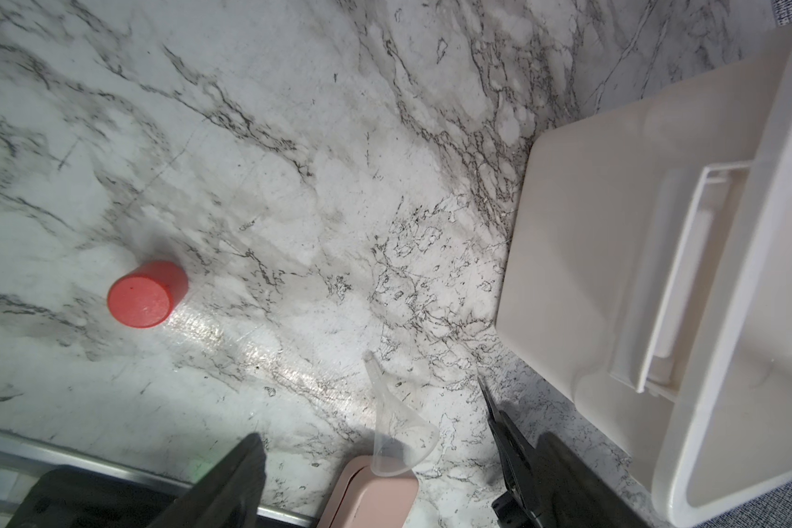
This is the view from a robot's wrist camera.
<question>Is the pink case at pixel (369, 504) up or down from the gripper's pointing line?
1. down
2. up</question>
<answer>1</answer>
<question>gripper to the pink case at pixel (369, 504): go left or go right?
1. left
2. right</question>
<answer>1</answer>
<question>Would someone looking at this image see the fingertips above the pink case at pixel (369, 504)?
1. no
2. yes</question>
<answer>2</answer>
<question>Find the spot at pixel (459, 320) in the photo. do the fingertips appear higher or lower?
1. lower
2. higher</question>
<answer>1</answer>
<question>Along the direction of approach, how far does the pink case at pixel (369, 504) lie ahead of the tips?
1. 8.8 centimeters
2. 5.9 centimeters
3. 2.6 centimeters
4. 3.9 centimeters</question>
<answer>1</answer>
